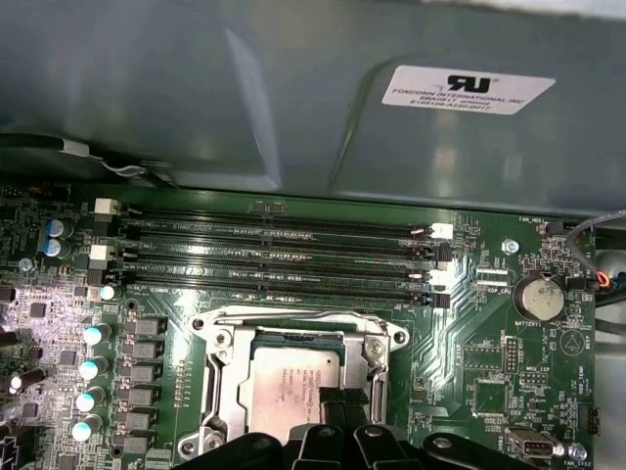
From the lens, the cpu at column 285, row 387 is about 17.1 cm away.
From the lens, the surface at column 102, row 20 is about 6.9 cm away.
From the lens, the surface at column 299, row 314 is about 17.9 cm away.
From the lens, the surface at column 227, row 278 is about 18.1 cm away.
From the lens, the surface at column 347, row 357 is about 17.4 cm away.
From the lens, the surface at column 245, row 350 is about 17.3 cm away.
